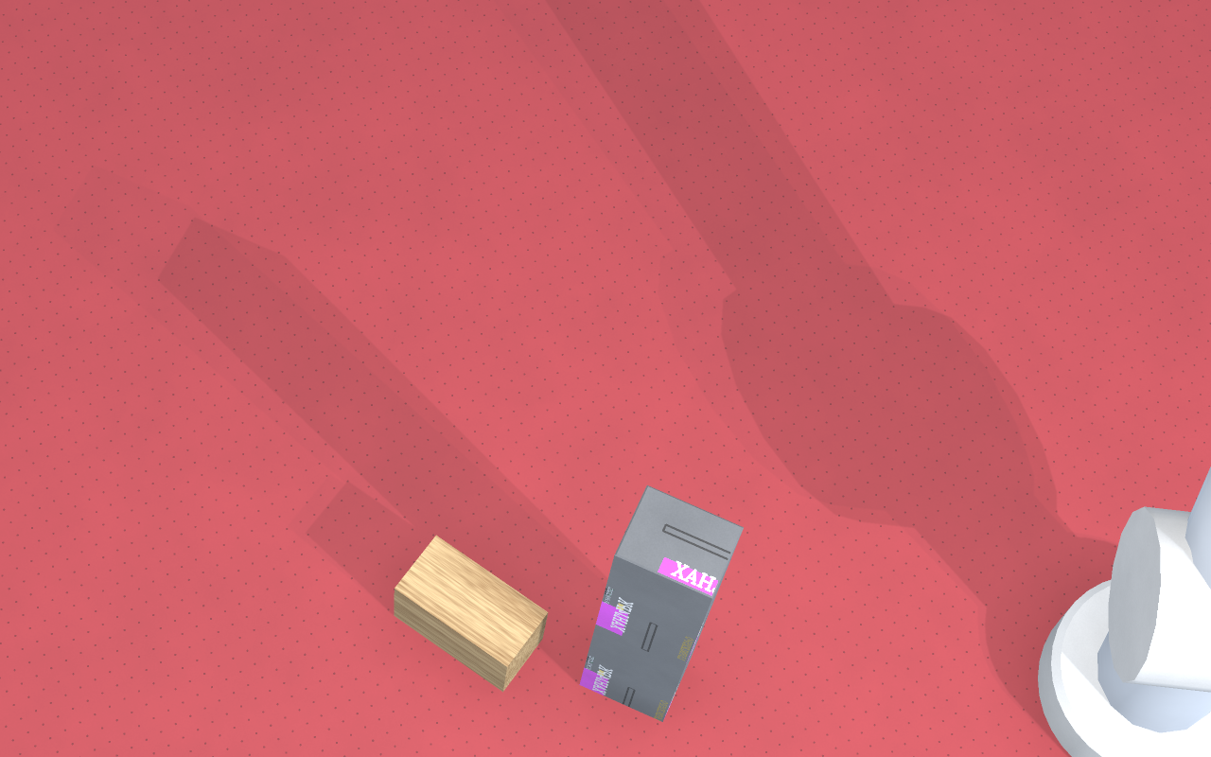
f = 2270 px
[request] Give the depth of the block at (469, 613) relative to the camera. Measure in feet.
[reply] 3.9
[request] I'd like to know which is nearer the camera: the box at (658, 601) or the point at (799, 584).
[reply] box at (658, 601)
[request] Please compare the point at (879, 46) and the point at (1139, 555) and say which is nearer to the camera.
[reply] point at (1139, 555)
